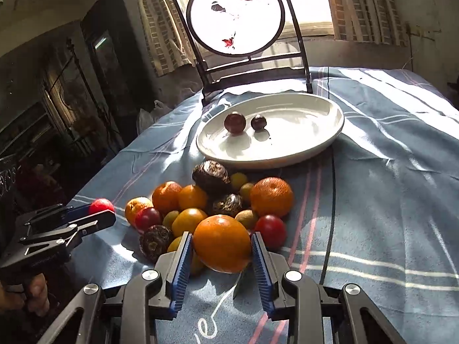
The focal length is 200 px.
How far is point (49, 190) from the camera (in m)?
2.037
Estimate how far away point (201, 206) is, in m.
0.232
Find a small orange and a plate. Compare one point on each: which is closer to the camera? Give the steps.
Small orange: at (271, 194), depth ≈ 19.2 cm
Plate: at (304, 123), depth ≈ 32.7 cm
Compare the depths: 19.2 < 32.7
Closer to the camera: small orange
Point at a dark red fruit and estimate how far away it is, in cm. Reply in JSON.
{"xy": [269, 226], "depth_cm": 17.3}
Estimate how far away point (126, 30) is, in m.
1.213
